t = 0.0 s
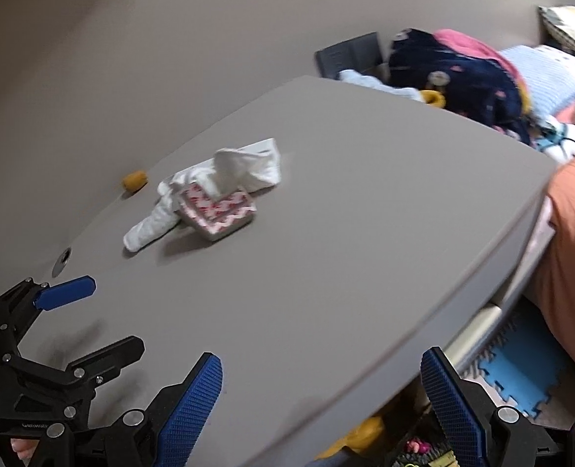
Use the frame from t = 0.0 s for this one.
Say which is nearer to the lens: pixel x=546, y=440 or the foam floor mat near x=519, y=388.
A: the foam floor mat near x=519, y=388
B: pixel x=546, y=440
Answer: B
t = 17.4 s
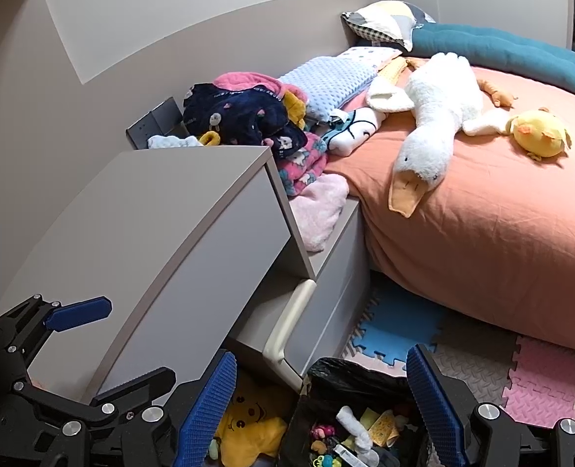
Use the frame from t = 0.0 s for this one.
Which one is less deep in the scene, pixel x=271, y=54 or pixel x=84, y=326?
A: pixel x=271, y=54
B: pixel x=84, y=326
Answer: B
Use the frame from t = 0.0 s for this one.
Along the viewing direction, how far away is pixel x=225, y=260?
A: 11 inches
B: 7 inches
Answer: A
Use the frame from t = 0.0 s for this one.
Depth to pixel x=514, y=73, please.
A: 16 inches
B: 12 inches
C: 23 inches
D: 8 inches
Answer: A
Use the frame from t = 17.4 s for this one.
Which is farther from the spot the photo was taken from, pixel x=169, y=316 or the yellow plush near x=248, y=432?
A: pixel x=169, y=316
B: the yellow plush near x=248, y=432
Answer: B
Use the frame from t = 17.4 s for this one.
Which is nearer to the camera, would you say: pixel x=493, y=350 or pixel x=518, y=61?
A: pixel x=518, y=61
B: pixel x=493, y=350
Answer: B
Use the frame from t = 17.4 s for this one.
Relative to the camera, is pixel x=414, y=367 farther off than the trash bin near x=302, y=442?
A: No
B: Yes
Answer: A
